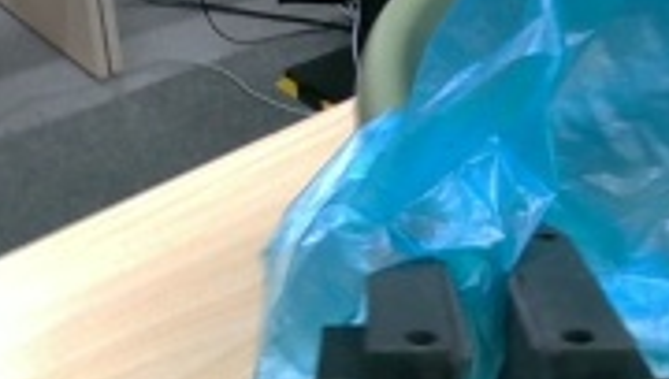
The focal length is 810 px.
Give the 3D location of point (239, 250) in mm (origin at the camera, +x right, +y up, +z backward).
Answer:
(-47, -32, -416)

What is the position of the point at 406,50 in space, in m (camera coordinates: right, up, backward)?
(0.017, 0.031, -0.182)

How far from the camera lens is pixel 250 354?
0.361 meters

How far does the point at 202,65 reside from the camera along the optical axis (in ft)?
6.063

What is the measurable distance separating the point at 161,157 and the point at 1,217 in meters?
0.305

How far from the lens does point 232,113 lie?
1703 mm

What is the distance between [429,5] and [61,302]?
258 millimetres

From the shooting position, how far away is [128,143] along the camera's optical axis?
5.275 feet

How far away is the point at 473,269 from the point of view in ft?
0.321

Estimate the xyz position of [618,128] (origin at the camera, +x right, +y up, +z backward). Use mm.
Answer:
(57, 12, -158)

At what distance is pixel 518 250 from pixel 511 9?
0.064m

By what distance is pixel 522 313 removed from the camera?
0.084m

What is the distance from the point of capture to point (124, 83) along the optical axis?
5.832ft

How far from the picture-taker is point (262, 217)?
436 mm

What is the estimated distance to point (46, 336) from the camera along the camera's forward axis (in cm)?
36.6
